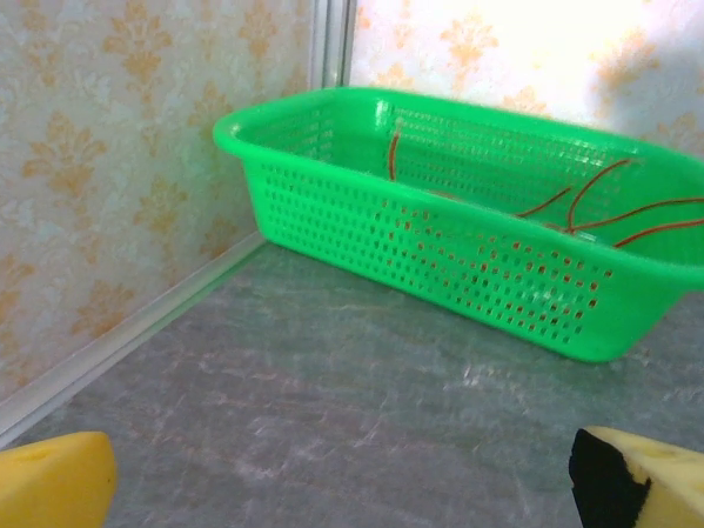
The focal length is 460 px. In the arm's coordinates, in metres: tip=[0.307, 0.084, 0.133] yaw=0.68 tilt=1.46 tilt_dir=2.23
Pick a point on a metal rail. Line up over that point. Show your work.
Metal rail: at (118, 346)
Where the gripper would land: below the picture
Gap right in the picture ≈ -0.127 m
Gap up in the picture ≈ 0.164 m
Picture right, in the arm's axes = (cos(yaw), sin(yaw)) = (cos(0.68), sin(0.68)) = (0.778, 0.629)
Picture up, in the arm's axes = (-sin(yaw), cos(yaw)) = (-0.629, 0.778)
Move = gap right · picture right + gap up · picture up = -0.127 · (0.778, 0.629) + 0.164 · (-0.629, 0.778) = (-0.202, 0.048) m
New position = tip + move = (0.307, 0.084) + (-0.202, 0.048) = (0.105, 0.132) m
Length of the move = √((-0.202)² + 0.048²) = 0.208 m
Lined up to begin with (within 0.02 m)? 0.208 ≥ 0.02, so no
